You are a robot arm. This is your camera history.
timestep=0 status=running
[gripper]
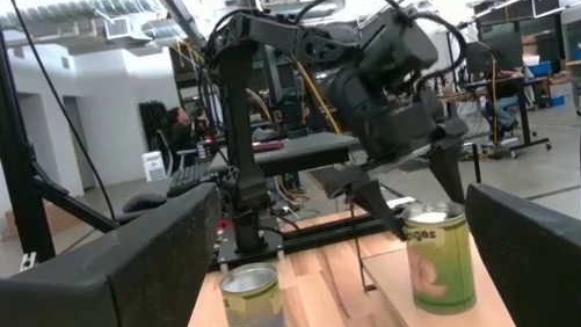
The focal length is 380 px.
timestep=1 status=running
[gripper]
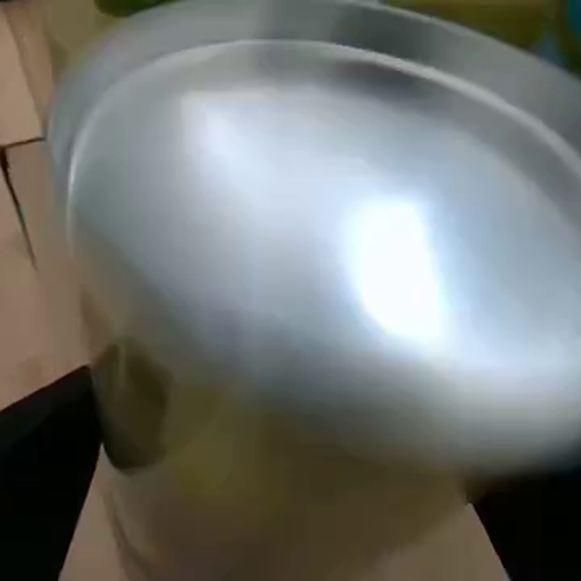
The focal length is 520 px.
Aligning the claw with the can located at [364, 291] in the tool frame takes one centimetre to the right and three centimetres up.
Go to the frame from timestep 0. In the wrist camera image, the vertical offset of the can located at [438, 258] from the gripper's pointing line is twenty centimetres down.
